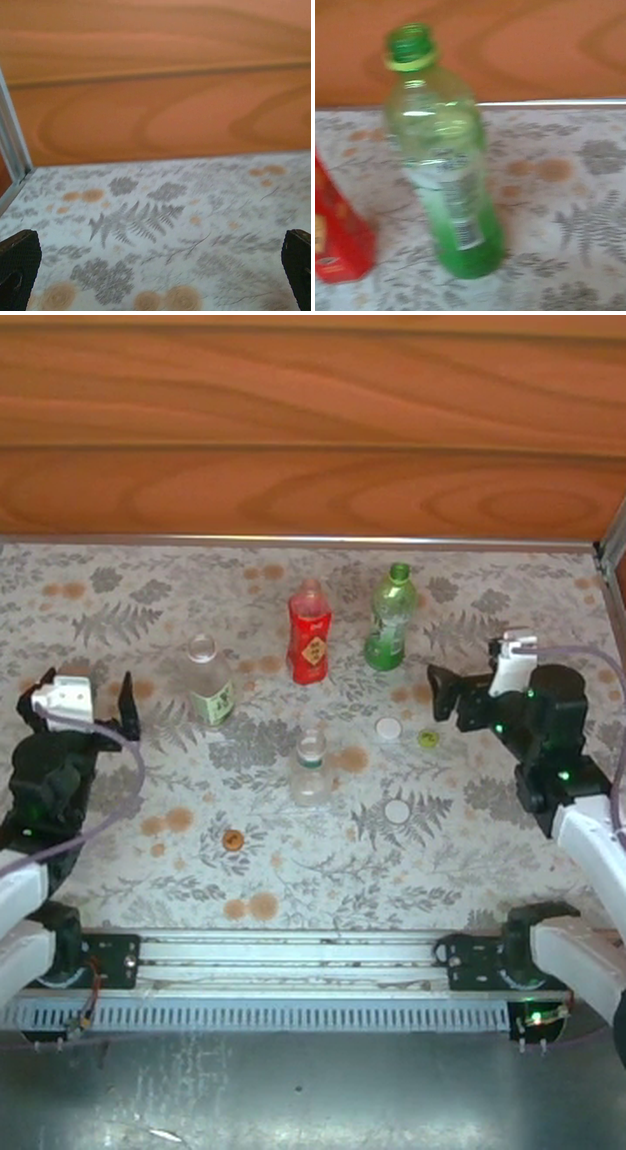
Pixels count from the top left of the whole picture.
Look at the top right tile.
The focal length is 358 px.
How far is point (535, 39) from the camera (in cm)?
47.7
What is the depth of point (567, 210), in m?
0.366
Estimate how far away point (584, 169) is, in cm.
39.9
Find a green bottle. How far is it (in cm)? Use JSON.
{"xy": [444, 180], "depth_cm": 24.3}
